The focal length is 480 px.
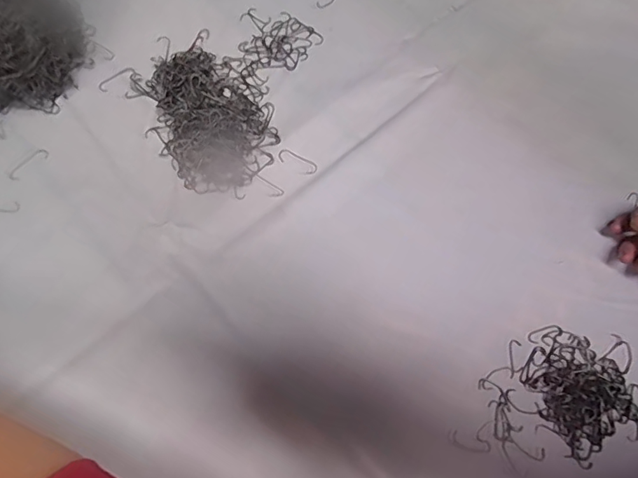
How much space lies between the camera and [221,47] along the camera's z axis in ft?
1.917

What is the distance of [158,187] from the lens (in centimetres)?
51.5

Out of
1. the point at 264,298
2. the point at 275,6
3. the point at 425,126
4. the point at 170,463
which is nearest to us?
the point at 170,463

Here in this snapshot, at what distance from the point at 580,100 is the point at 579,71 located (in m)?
0.047

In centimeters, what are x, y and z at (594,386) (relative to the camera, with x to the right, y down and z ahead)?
(25.0, 13.4, 43.2)

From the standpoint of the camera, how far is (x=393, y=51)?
0.592 metres

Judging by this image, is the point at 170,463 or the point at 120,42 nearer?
the point at 170,463

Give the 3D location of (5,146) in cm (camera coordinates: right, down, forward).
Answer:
(-35.1, -10.3, 53.1)

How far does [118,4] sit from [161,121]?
0.654 ft

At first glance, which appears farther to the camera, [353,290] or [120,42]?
[120,42]

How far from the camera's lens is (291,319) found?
470 millimetres

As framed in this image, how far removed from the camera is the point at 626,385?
445mm

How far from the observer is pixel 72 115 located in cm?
54.5

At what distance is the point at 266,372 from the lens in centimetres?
44.8

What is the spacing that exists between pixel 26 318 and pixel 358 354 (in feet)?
1.061

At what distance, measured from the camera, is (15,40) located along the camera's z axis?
1.578ft

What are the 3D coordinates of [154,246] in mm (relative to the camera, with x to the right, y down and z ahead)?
(-170, 8, 491)

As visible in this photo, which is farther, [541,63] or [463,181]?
[541,63]

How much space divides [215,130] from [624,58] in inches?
20.18

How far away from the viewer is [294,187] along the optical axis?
519mm

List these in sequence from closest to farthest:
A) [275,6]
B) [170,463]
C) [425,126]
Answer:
[170,463], [425,126], [275,6]

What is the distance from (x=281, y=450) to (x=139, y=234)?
258 mm

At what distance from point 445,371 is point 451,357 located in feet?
0.048
